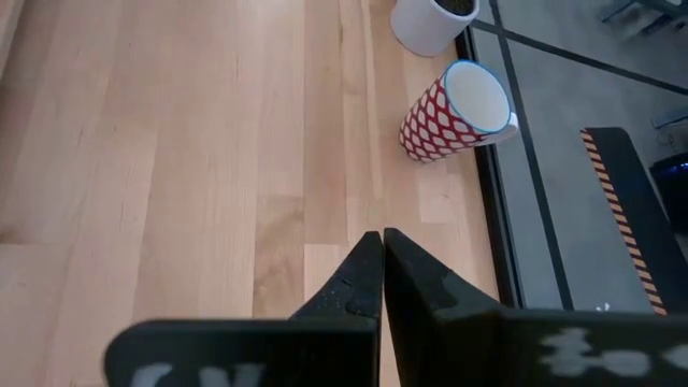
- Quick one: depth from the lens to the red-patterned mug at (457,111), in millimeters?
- about 338mm
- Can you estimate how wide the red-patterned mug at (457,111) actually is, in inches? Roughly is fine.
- about 3in
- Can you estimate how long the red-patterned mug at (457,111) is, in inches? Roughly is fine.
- about 5in
